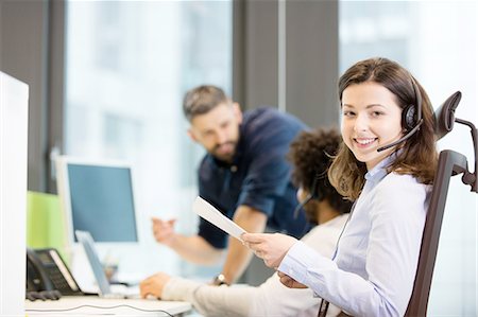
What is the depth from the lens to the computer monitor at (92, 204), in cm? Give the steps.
Opposite edges: (97, 160), (97, 242)
True size parallel to the image plane ≈ 24.4 cm
Size in the image = 242 - 160 = 82 px
Focal length ≈ 1480 px
Depth = focal length · true size / size in the image = 1480 · 24.4 / 82 = 440.4 cm
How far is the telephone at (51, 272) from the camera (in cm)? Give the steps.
Opposite edges: (27, 291), (82, 291)
True size parallel to the image plane ≈ 15.3 cm
Size in the image = 82 - 27 = 55 px
Depth = focal length · true size / size in the image = 1480 · 15.3 / 55 = 411.7 cm
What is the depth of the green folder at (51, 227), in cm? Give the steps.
Opposite edges: (28, 191), (70, 264)
True size parallel to the image plane ≈ 27.3 cm
Size in the image = √((70 - 28)² + (264 - 191)²) = 84 px
Depth = focal length · true size / size in the image = 1480 · 27.3 / 84 = 481.0 cm
